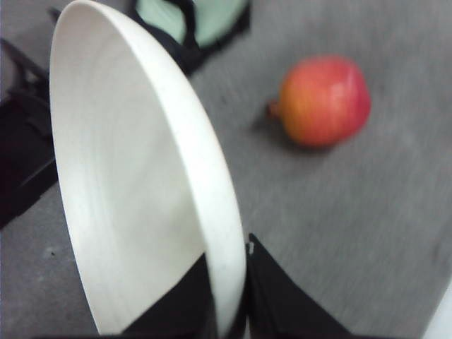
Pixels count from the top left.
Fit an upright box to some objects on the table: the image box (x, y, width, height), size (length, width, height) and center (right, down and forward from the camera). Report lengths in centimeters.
red pomegranate: [269, 56, 102, 91]; [6.9, 6.8, 7.1]; [8.4, -5.1, 28.7] cm

